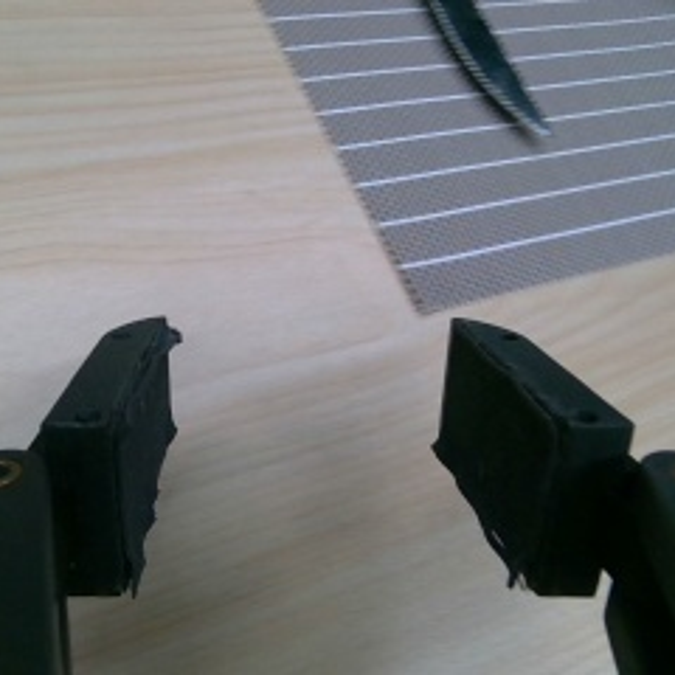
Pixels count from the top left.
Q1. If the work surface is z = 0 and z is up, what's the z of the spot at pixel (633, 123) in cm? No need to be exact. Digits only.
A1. 0

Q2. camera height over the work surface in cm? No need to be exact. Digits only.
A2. 12

